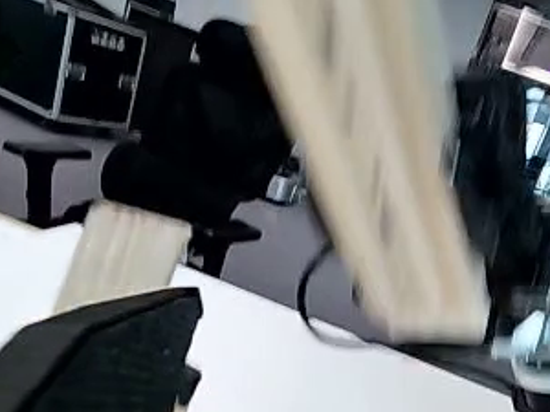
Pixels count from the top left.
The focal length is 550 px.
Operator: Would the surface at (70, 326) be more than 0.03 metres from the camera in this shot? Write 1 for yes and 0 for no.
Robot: 1
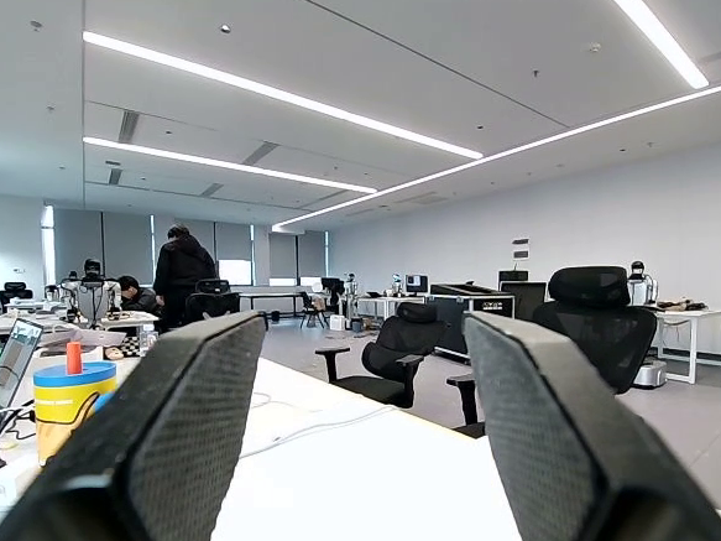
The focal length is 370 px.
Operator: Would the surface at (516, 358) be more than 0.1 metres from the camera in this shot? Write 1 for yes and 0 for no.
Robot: 0
